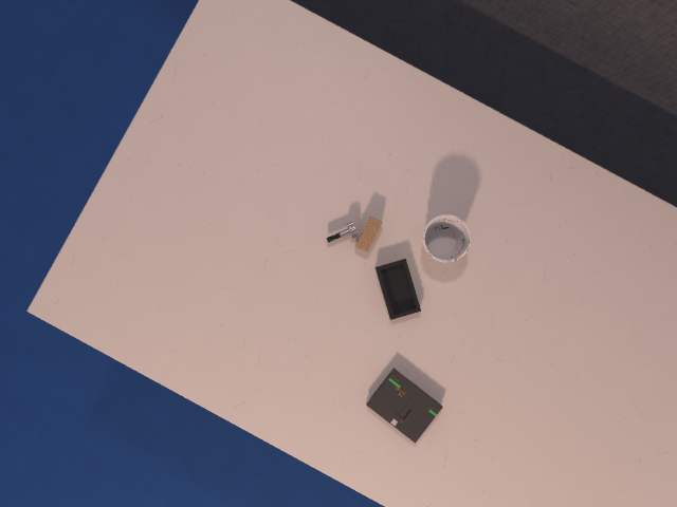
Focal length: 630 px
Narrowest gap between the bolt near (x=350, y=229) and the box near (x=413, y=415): 24.4 cm
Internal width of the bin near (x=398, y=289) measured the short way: 4.2 cm
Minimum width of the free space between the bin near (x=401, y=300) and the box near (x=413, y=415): 8.7 cm
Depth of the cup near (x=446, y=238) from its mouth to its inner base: 6.5 cm
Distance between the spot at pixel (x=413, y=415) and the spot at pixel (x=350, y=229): 34.6 cm
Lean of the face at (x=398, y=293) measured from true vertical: 90 degrees
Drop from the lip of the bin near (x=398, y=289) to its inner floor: 1.4 cm
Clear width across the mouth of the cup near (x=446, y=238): 7.5 cm
